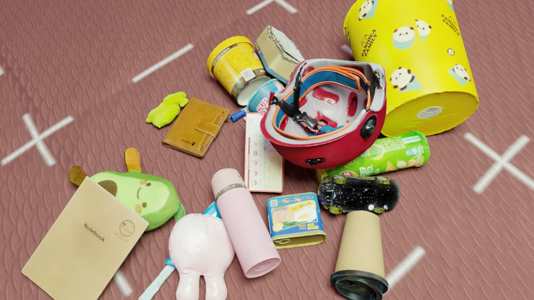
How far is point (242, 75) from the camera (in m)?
0.800
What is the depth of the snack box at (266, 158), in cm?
75.6
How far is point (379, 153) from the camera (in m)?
0.716
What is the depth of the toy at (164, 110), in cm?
86.2
